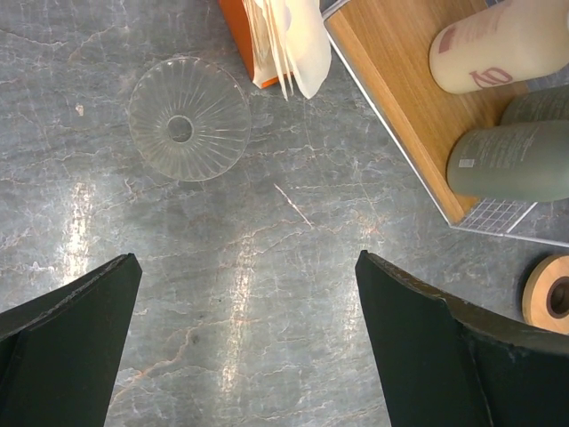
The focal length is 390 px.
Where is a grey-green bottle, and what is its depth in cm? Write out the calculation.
Position in the image: (527, 160)
Edges: (534, 123), (534, 200)
Size in pixels = 200 - 123 = 77 px
Real size ≈ 7.7 cm
Depth = focal length × real size / size in pixels = 390 × 7.7 / 77 = 39.0 cm
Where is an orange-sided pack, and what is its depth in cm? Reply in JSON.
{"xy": [240, 30], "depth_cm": 34.1}
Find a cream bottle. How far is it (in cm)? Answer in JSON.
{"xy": [500, 45], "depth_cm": 35.1}
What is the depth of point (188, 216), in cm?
38.8
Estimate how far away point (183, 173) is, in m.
0.330
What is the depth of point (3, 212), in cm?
33.8
